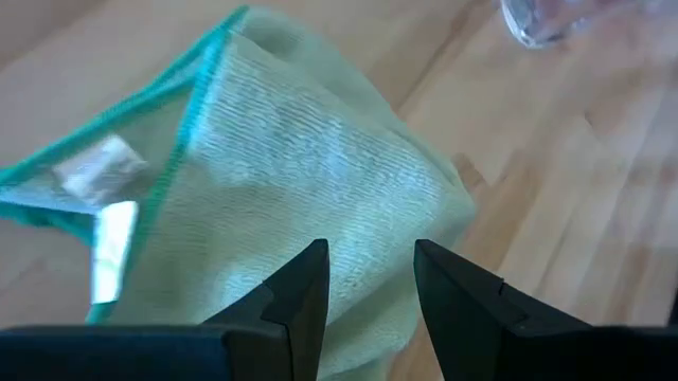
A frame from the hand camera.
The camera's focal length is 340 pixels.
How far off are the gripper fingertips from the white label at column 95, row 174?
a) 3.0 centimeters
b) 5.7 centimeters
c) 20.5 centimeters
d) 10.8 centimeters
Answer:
d
